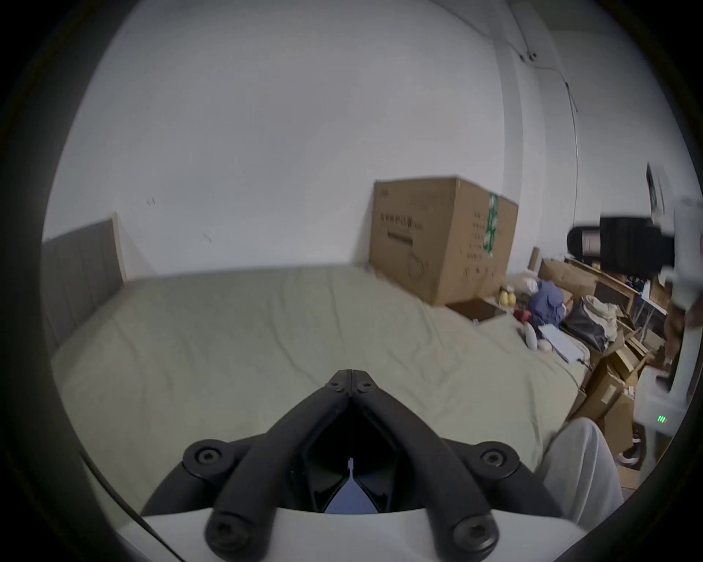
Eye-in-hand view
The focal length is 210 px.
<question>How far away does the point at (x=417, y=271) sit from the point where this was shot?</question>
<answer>The camera is 33.8 in from the point at (x=417, y=271).</answer>
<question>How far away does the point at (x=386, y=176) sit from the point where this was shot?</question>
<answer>The camera is 44.7 in from the point at (x=386, y=176).</answer>
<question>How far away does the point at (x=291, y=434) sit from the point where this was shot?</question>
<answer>The camera is 2.2 in from the point at (x=291, y=434).</answer>
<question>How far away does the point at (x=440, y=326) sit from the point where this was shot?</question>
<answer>The camera is 25.2 in from the point at (x=440, y=326).</answer>
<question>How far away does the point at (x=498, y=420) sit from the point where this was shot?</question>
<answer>The camera is 11.7 in from the point at (x=498, y=420).</answer>
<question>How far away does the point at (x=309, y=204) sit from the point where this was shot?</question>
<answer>The camera is 40.9 in from the point at (x=309, y=204).</answer>
